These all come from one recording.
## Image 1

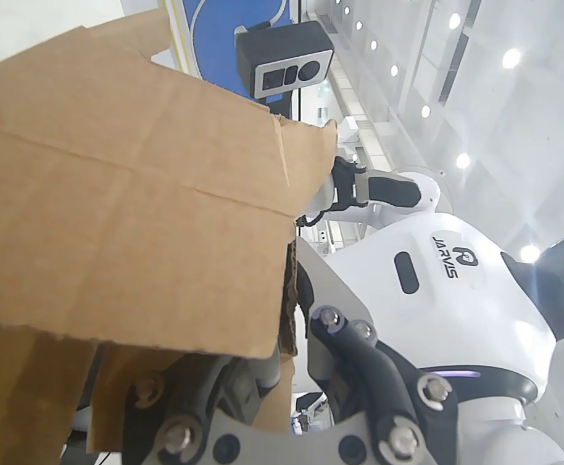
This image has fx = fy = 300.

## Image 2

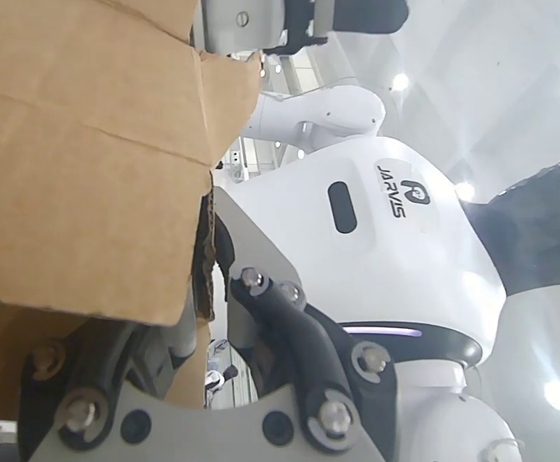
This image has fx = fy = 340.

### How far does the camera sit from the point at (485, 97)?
Approximately 4.18 m

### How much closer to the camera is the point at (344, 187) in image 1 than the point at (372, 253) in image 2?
0.12 m

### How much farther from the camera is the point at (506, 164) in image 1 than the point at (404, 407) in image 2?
3.73 m

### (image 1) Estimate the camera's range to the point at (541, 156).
Approximately 3.65 m

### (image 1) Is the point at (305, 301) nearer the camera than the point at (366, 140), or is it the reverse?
The point at (305, 301)

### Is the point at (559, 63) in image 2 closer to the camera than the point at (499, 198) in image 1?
Yes

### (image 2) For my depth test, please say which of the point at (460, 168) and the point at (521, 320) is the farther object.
The point at (460, 168)

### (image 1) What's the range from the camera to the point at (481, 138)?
Approximately 4.47 m

